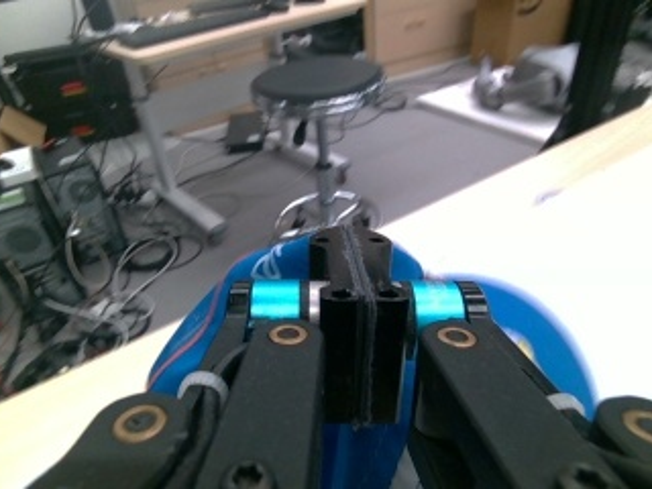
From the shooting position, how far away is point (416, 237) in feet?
1.29

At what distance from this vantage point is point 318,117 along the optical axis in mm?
950

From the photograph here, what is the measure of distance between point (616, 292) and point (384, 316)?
28.1 cm

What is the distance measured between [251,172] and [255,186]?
13.2 centimetres

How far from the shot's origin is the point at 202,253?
56.87 inches

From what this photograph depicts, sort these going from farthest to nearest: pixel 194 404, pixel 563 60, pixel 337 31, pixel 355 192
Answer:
pixel 337 31 > pixel 563 60 > pixel 355 192 > pixel 194 404

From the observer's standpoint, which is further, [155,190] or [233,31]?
[155,190]

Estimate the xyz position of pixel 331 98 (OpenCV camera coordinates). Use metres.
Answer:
(0.009, -0.310, 0.941)

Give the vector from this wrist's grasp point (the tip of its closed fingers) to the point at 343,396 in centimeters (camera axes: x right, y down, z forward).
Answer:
(0.0, 2.3, -2.4)

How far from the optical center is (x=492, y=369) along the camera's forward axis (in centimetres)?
6.5

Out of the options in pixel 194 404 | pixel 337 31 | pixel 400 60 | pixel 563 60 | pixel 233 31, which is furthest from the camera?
pixel 400 60

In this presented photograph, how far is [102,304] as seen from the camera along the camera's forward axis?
125.8cm

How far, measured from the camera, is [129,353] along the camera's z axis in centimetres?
30.3

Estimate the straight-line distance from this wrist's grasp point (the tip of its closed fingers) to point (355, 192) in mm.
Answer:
1593

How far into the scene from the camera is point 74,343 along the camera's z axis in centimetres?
114.1

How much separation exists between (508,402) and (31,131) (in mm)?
2535

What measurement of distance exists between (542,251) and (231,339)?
318 millimetres

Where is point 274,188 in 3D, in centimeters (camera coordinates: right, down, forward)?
(-21.0, -22.4, 176.0)

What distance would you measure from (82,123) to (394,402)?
8.684ft

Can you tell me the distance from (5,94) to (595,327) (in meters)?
2.66

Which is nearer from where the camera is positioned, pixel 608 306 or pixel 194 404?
pixel 194 404

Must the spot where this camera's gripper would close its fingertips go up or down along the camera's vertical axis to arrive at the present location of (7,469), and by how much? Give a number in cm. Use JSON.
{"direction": "down", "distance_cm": 11.7}

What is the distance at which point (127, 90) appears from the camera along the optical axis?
230.1cm

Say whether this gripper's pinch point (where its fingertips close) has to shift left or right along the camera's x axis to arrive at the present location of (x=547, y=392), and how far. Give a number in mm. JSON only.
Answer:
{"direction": "right", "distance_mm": 29}

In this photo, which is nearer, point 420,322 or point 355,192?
point 420,322

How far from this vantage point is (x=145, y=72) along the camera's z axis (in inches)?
56.59

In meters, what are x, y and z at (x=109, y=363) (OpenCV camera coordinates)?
(-0.151, 0.083, 0.298)
